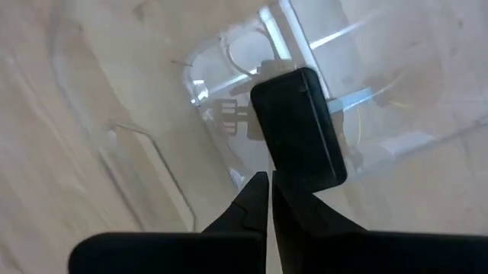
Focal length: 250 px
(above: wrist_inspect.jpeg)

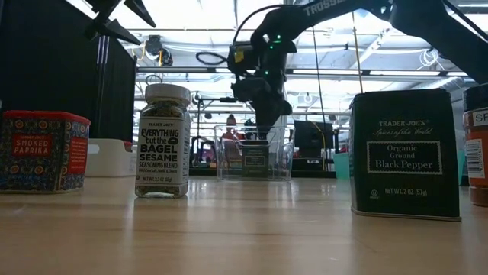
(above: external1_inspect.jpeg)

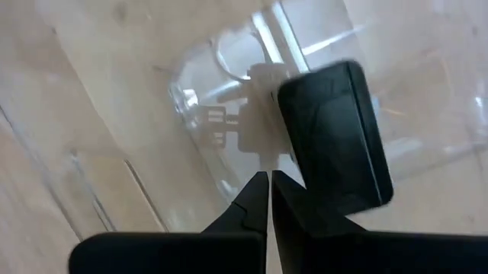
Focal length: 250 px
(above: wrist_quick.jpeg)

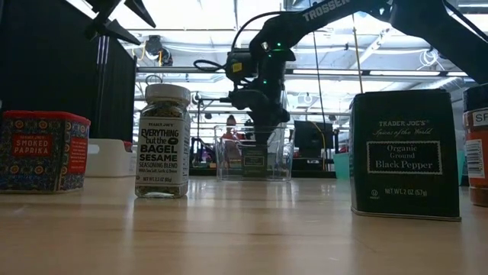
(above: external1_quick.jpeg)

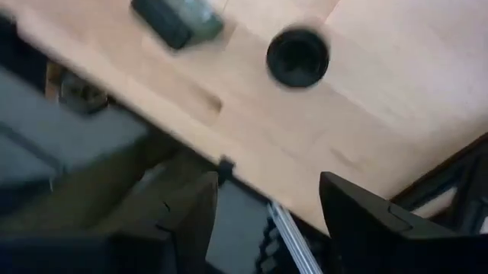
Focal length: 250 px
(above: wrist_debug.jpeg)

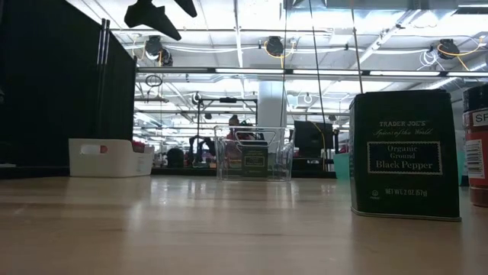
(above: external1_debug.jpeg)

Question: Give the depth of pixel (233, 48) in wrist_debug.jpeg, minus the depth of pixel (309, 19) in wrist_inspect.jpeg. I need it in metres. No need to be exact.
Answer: 0.11

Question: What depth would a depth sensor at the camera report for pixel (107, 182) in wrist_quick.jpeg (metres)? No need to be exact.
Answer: 0.19

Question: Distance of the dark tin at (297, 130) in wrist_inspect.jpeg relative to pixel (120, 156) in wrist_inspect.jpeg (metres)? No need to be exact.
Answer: 0.15

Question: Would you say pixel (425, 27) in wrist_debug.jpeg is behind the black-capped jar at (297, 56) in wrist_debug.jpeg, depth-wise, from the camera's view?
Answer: yes

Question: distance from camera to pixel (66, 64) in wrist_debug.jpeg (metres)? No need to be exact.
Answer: 0.37

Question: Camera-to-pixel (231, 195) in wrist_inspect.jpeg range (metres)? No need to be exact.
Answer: 0.21

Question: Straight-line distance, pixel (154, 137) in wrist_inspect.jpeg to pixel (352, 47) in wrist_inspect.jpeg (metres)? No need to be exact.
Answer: 0.17

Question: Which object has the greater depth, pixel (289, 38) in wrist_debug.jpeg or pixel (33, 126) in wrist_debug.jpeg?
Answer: pixel (33, 126) in wrist_debug.jpeg

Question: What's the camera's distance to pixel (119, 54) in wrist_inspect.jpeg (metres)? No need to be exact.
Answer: 0.19

